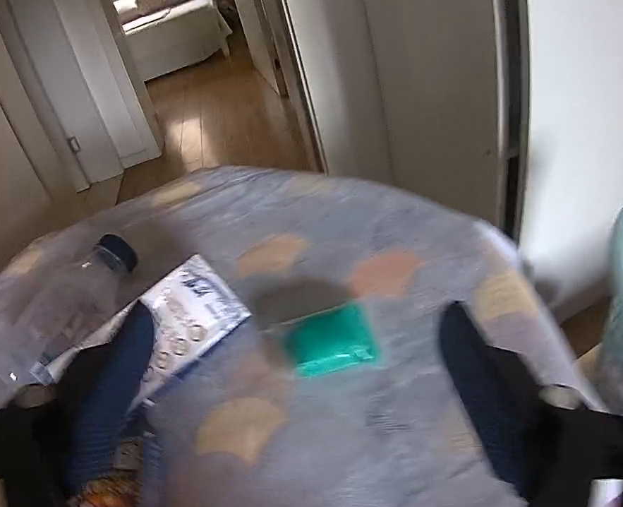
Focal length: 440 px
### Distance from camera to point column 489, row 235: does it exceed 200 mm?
Yes

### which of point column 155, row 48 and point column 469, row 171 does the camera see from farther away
Point column 155, row 48

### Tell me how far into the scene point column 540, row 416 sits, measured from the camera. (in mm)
72 mm

